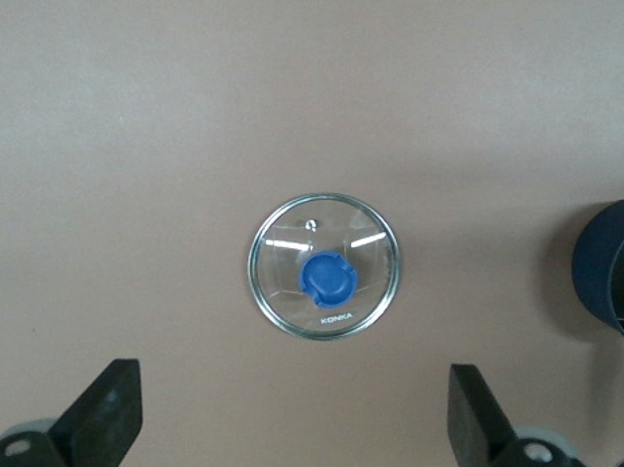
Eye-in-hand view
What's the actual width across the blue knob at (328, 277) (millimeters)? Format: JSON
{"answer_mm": 62}
